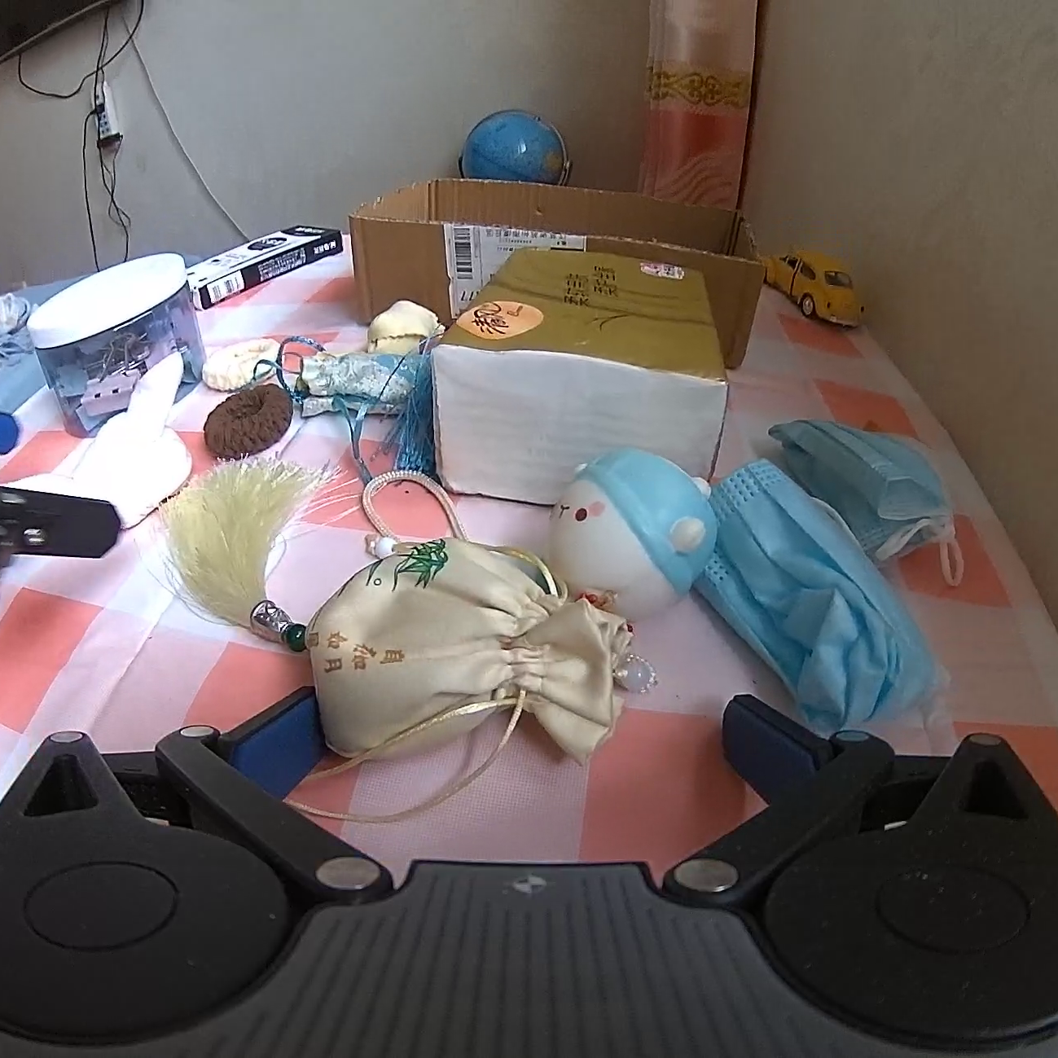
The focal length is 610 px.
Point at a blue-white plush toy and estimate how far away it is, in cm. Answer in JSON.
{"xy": [633, 526], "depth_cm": 15.3}
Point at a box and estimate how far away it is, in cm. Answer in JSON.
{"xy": [579, 357], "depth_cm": 17.9}
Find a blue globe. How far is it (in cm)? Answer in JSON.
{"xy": [511, 144], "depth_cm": 92.6}
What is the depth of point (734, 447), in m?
0.25
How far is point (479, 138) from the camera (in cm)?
93.6
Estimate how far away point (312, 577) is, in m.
0.19
